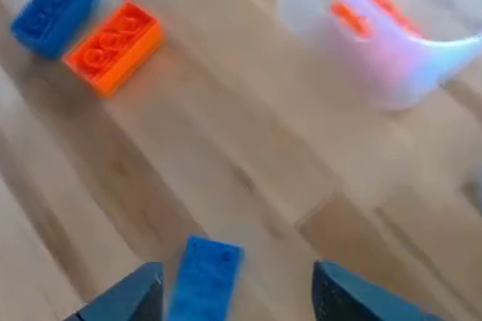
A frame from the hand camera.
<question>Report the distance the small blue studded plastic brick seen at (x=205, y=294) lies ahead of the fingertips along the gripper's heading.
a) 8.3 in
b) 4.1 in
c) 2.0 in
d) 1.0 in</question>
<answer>b)</answer>
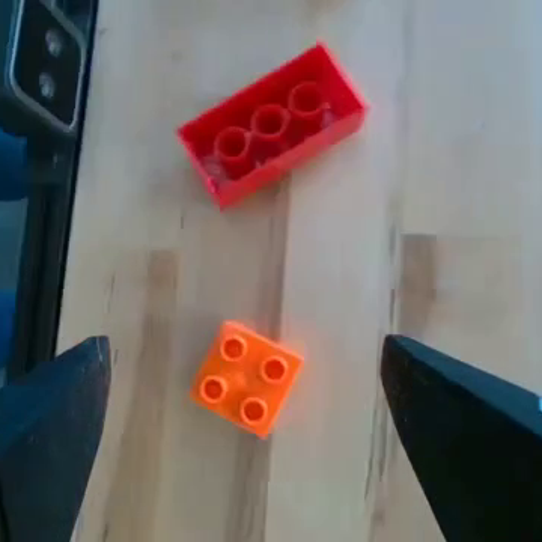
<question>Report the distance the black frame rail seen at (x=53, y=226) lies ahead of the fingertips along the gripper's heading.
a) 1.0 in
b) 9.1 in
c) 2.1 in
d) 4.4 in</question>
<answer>d)</answer>
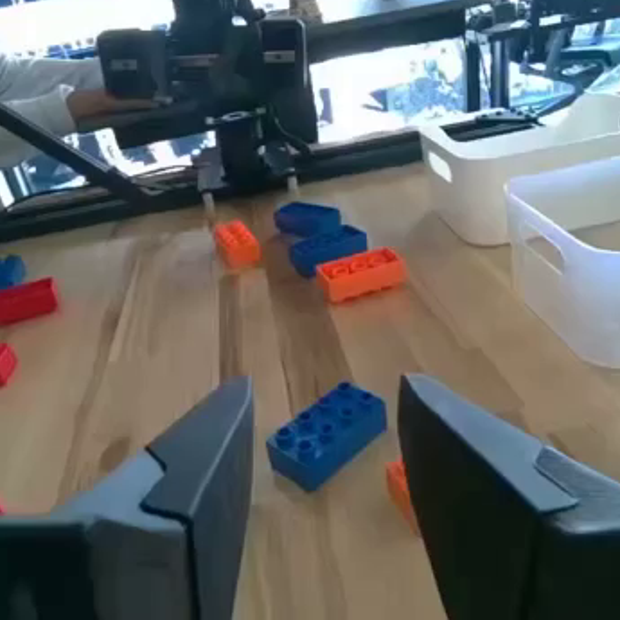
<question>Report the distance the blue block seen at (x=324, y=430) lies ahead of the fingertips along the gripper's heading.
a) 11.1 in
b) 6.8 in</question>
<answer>b)</answer>
